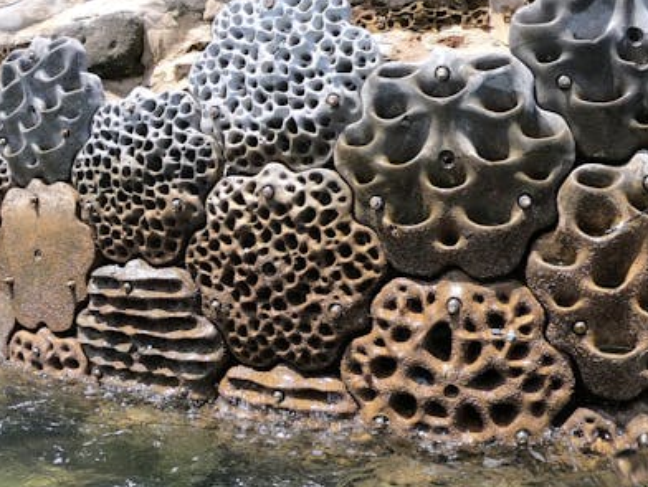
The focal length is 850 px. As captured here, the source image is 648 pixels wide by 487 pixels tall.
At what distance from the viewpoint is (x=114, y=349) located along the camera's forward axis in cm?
283

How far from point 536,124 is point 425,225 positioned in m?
0.39

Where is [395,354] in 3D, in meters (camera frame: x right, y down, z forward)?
(0.19, 0.30, 2.36)

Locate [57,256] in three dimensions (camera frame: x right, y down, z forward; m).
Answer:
(-0.98, 0.05, 3.03)

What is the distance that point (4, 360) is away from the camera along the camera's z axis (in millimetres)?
3190

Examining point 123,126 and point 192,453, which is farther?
point 123,126

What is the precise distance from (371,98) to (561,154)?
1.72ft

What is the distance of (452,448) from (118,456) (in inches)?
34.2

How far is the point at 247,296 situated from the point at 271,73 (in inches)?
27.0

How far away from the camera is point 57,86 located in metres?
3.03

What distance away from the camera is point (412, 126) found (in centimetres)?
237

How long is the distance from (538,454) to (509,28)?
1136 mm

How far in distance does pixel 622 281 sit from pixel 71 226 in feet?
5.95

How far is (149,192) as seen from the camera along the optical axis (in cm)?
276

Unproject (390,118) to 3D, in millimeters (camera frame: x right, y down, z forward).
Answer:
(183, -350, 2407)

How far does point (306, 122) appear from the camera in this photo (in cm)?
251

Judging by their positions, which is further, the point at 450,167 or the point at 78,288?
the point at 78,288

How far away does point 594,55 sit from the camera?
2272 millimetres

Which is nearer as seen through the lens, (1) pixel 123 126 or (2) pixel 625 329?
(2) pixel 625 329

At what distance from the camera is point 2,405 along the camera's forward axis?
2.65 m

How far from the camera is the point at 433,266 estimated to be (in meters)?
2.37
